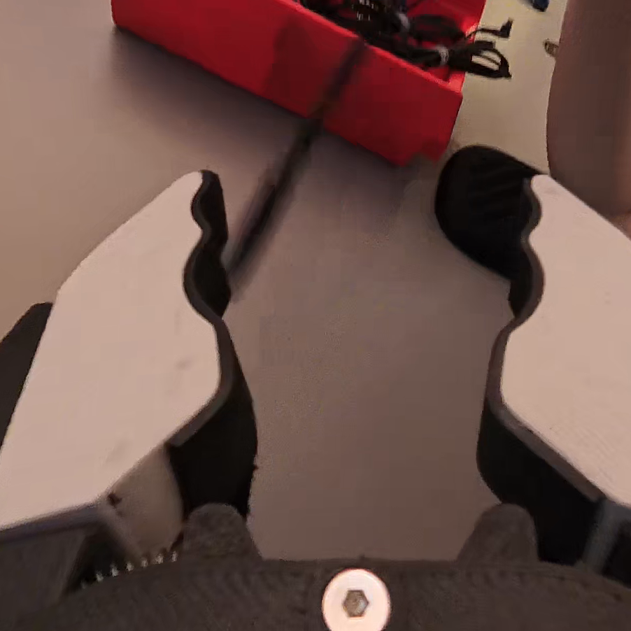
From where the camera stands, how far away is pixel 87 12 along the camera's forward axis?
0.43 m

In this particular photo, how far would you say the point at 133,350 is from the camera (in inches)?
3.37

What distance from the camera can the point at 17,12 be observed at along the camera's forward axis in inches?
16.35

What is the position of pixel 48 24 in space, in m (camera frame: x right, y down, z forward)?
(-0.202, -0.225, 0.419)

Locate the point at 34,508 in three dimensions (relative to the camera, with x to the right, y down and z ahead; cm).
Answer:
(-3.0, 2.0, 7.0)

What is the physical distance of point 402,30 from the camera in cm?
43.8

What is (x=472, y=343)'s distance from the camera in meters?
0.42

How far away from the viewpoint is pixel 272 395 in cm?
35.5

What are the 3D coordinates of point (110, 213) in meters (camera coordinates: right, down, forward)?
(-0.129, -0.069, 0.372)

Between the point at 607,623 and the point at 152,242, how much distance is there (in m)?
0.09

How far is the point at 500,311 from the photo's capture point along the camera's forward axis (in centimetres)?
43.6

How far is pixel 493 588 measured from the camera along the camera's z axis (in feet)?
0.18

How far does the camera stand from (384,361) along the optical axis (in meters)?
0.39
